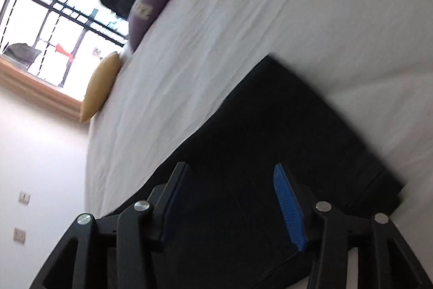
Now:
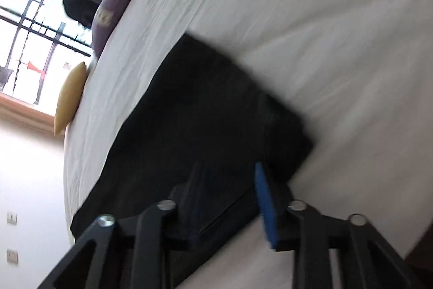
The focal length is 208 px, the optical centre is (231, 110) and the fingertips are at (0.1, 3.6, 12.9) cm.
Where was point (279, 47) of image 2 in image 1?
[374, 94]
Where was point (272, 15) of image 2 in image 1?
[364, 54]
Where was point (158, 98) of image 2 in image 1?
[231, 121]
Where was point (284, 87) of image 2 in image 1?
[381, 140]
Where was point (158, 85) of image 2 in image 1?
[233, 106]
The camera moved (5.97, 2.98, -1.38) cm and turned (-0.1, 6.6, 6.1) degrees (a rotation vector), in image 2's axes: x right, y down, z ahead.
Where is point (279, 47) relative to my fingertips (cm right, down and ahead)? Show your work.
Same point in image 1: (374, 94)
Lens distortion: too large to triangulate
Depth ≈ 17.0 cm
Right of the camera ≈ 4.2 cm
Down from the camera ≈ -5.4 cm
Offset = (right, down, depth) - fingertips = (4.2, -5.4, 17.0) - (0.1, 3.6, 12.9) = (4.1, -9.0, 4.1) cm
Would the fingertips close on that exact spot? no
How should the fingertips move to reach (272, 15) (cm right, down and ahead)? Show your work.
Same point in image 1: (364, 54)
Lens distortion: too large to triangulate
Depth ≈ 18.7 cm
Right of the camera ≈ 4.0 cm
Down from the camera ≈ -9.4 cm
Offset = (right, down, depth) - fingertips = (4.0, -9.4, 18.7) - (0.1, 3.6, 12.9) = (3.9, -13.0, 5.8) cm
Would the fingertips close on that exact spot? no
